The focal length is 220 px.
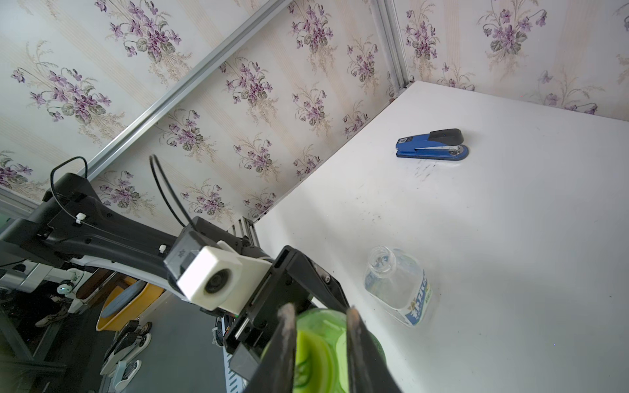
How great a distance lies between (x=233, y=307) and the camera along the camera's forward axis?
192mm

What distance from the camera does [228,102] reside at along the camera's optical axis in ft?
2.011

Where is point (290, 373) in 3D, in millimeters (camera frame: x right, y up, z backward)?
(-9, -55, -73)

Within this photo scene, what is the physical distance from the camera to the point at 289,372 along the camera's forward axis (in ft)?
0.232

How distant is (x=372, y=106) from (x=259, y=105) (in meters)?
0.414

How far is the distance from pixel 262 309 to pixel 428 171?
46.2cm

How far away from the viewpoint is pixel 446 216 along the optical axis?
1.415 feet

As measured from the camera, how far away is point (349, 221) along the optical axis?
1.770 feet

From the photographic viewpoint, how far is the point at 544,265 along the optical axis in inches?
12.57

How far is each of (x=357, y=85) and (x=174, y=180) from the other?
64.6 cm

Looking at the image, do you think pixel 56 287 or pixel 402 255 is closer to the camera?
pixel 402 255

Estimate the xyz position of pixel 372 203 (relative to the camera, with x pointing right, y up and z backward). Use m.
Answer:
(0.135, -0.018, -0.538)

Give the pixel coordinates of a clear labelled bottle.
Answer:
(396, 286)

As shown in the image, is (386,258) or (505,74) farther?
(505,74)

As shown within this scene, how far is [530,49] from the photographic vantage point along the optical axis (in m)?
0.442

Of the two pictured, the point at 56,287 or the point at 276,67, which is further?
the point at 56,287

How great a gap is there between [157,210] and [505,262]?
839mm

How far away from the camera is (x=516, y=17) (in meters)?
0.431
